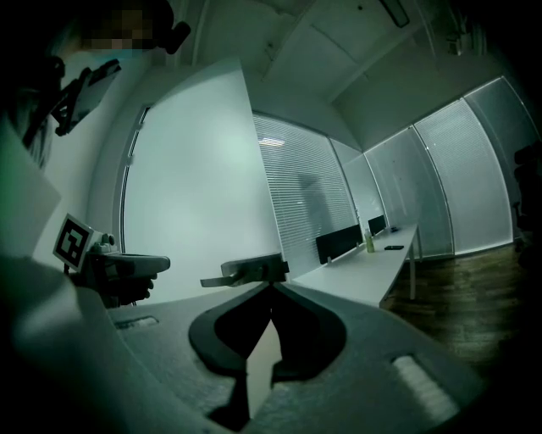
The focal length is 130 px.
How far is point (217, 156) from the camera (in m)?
0.796
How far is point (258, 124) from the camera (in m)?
1.043
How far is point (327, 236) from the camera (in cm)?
103.6
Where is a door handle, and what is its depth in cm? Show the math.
Position in the image: (244, 272)
Edge pixels: (242, 259), (245, 283)
Size in pixels = sqrt((245 - 242)**2 + (283 - 259)**2) = 24 px
Actual size ~ 6.1 cm
Depth = focal length * actual size / size in pixels = 130 * 6.1 / 24 = 33.0 cm
